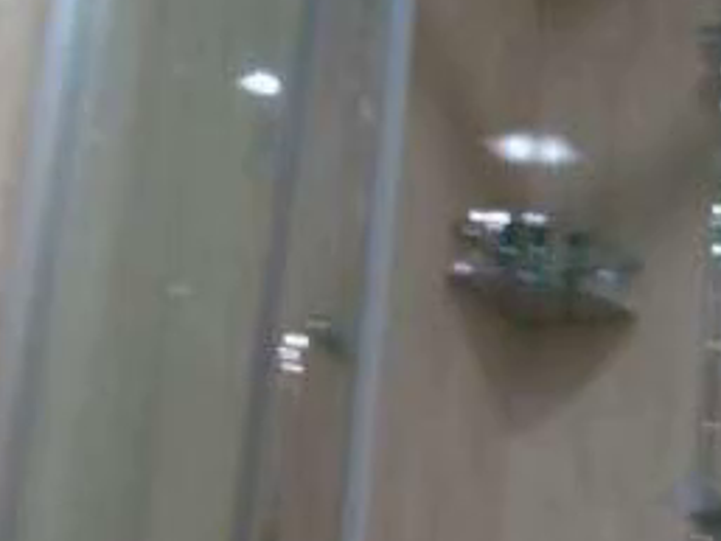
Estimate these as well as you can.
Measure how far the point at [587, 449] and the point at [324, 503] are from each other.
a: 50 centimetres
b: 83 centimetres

b: 83 centimetres

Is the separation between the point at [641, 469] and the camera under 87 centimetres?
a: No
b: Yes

a: No

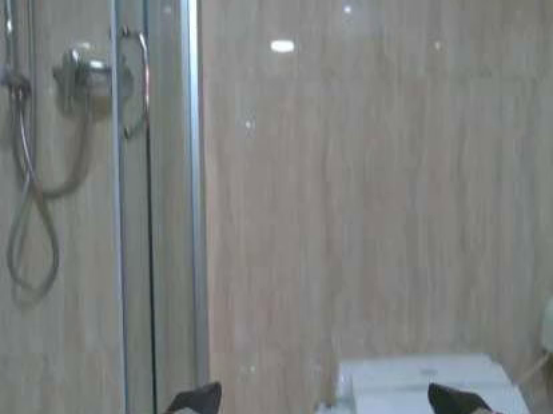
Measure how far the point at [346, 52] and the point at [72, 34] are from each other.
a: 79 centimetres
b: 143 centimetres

a: 79 centimetres

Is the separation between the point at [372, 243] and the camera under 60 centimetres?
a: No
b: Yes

a: No

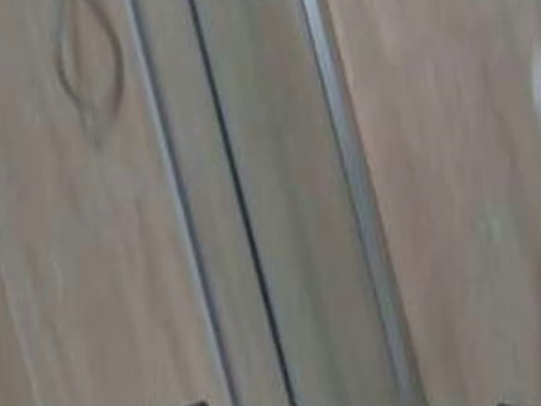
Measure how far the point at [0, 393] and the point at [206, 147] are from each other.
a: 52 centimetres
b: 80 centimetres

b: 80 centimetres

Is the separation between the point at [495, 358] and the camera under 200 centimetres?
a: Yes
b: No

a: Yes

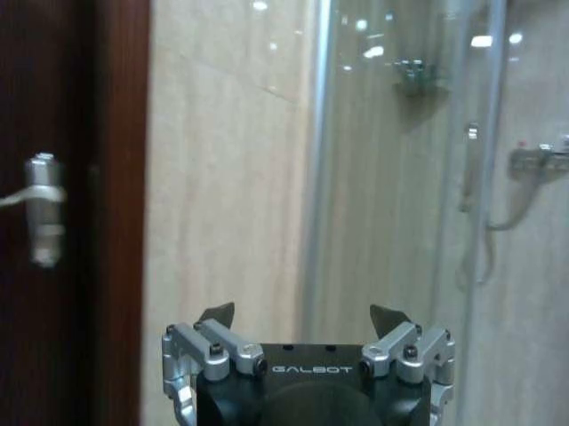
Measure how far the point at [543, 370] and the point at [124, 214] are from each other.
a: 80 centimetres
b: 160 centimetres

b: 160 centimetres

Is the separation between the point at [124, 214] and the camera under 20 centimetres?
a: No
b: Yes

a: No

